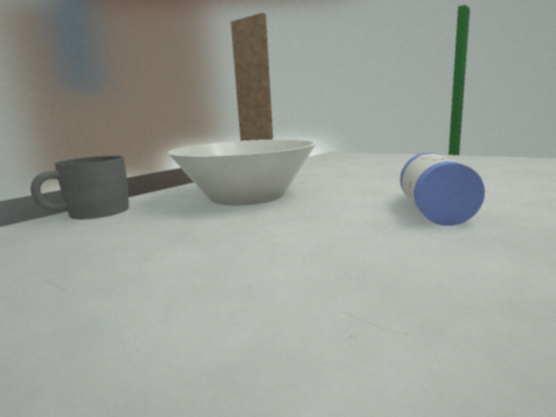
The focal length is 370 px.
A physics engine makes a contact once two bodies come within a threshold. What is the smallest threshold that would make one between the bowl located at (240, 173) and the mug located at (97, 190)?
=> 2in
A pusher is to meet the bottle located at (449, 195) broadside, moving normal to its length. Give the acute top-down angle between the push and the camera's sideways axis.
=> 8°
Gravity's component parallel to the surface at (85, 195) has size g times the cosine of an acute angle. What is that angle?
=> 4°
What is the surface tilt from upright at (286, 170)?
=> 35°
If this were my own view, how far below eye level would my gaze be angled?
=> 15°
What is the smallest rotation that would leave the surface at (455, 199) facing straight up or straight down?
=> 90°
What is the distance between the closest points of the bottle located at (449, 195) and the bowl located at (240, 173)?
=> 4in
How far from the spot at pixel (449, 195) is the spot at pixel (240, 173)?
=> 9in
